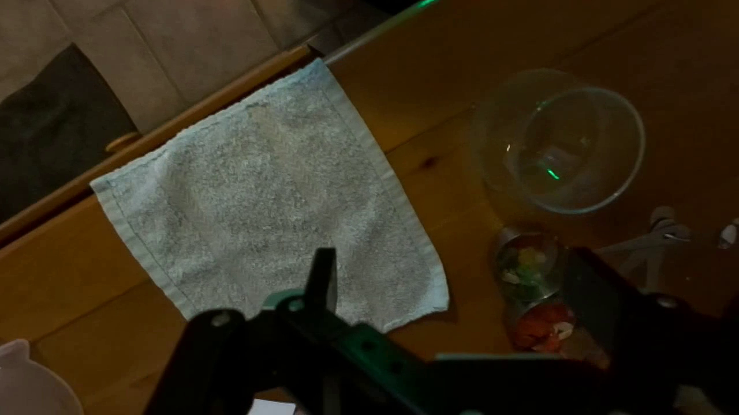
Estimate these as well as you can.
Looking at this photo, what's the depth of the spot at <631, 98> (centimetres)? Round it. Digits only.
33

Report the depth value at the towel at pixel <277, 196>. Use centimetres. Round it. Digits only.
36

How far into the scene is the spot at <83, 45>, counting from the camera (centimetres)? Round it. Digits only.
123

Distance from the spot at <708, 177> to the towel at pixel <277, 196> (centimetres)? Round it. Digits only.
36

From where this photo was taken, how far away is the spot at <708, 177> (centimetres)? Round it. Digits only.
35

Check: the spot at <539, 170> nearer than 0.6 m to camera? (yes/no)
Yes.

